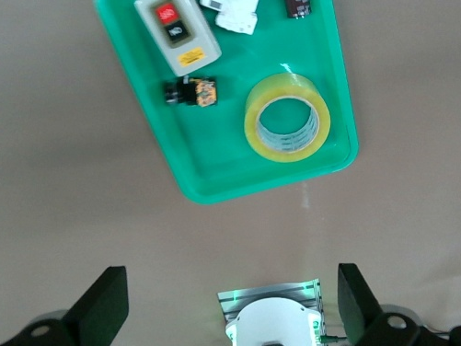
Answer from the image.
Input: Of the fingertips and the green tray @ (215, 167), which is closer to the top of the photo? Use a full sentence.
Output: The green tray @ (215, 167) is closer to the top edge than the fingertips.
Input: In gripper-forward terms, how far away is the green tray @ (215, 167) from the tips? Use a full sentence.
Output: The green tray lies ahead of the gripper tips, along the gripper axis, by 37.7 cm.
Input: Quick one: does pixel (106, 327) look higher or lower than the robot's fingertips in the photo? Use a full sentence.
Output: Pixel (106, 327) is lower in the photo.
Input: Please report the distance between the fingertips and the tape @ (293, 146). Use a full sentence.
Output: The tape sits 33.5 cm from the gripper's fingertips.
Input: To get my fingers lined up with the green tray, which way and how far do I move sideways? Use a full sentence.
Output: Relative to the jaws, the side-to-side position of the green tray is 5.2 cm left.
